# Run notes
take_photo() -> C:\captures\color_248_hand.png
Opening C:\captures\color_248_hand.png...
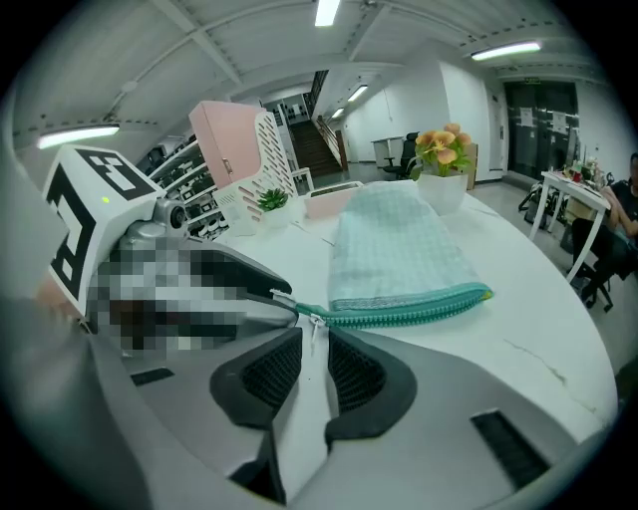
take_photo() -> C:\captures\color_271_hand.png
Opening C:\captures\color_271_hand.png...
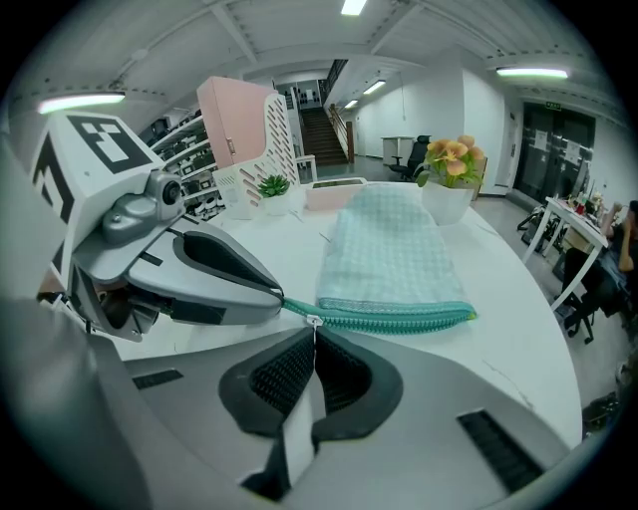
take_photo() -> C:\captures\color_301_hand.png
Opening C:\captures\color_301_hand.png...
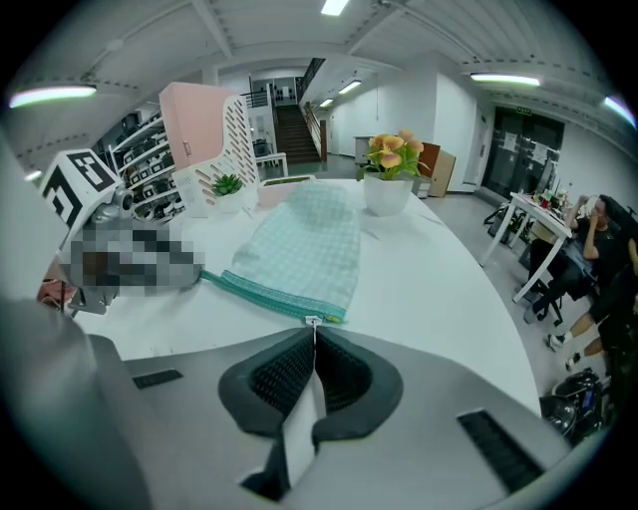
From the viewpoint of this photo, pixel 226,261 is 0.2 m away.
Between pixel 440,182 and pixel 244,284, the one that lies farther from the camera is pixel 440,182.
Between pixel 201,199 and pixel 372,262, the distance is 0.4 m.
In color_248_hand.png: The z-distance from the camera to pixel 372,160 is 3.7 m.
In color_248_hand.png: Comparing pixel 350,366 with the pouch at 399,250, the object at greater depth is the pouch at 399,250.
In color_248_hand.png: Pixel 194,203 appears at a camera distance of 2.4 m.
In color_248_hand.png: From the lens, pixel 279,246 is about 0.3 m away.
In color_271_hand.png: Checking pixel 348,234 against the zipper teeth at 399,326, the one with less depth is the zipper teeth at 399,326.
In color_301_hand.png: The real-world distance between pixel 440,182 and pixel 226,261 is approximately 3.5 m.
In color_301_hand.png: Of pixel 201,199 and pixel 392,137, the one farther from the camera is pixel 201,199.
